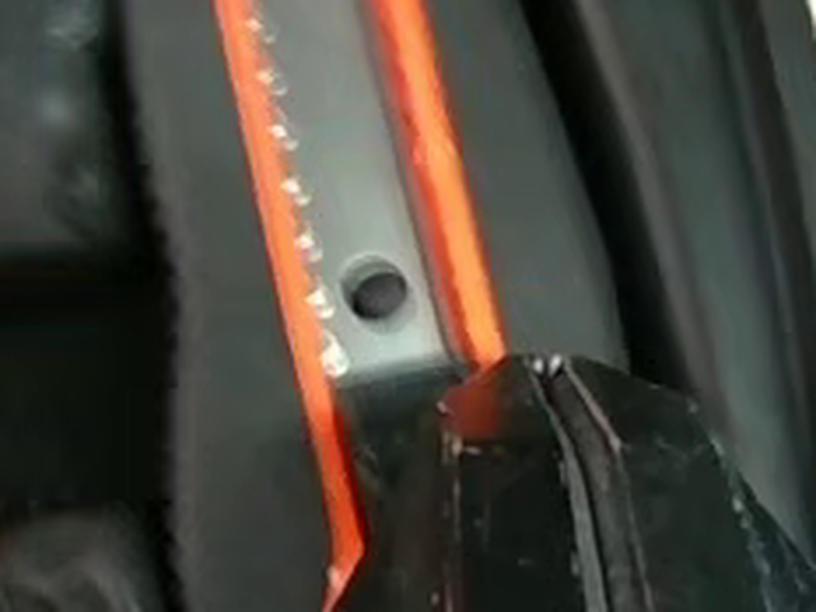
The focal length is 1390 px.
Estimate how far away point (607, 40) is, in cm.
10.7
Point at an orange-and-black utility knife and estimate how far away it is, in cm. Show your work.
Location: (369, 194)
Endpoints: (156, 198), (566, 147)
Size in pixels = sqrt((566 - 156)^2 + (198 - 147)^2) = 413 px
Physical size: about 3.1 cm
Distance = focal length * physical size / size in pixels = 1390 * 3.1 / 413 = 10.4 cm
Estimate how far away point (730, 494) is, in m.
0.081
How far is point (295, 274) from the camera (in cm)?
10.1
